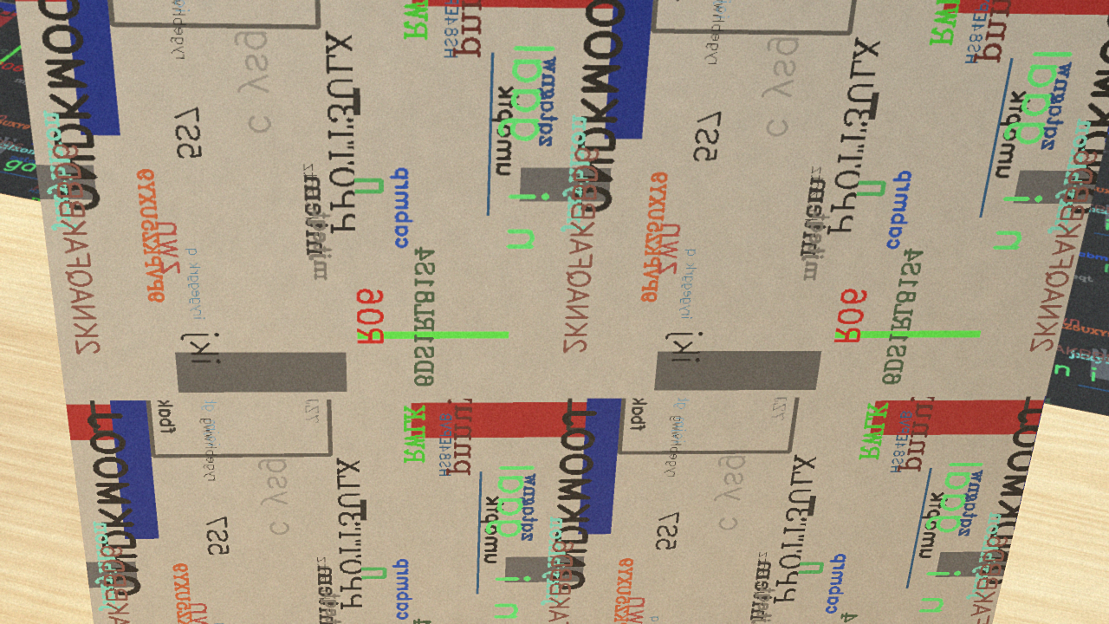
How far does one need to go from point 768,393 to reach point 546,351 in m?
0.039

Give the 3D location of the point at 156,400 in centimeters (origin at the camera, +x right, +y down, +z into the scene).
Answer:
(-6.6, 1.5, 30.6)

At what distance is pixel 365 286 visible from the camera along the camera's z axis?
0.297 metres

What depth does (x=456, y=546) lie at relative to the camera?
328 millimetres

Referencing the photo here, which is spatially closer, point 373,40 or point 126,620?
point 373,40

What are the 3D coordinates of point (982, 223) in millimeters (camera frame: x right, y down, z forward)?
(69, -14, 298)

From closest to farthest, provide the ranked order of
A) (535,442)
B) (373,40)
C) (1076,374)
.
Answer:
(373,40) < (535,442) < (1076,374)

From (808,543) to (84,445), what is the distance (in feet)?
0.422

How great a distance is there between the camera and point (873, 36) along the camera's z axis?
0.278 metres

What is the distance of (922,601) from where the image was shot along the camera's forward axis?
1.126 ft

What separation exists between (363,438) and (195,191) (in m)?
0.054

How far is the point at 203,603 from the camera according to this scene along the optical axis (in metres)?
0.331

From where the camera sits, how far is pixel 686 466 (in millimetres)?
322

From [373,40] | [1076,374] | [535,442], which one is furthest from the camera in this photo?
[1076,374]

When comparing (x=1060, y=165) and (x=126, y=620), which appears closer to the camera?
(x=1060, y=165)

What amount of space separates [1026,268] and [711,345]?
5.3cm

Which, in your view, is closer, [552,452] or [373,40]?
[373,40]

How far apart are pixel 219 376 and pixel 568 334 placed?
0.058 m

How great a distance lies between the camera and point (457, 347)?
0.305 meters

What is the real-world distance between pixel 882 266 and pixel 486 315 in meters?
0.065

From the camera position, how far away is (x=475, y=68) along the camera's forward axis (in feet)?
0.908

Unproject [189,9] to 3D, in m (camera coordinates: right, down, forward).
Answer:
(-0.053, -0.044, 0.268)

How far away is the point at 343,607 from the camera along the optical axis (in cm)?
33.4
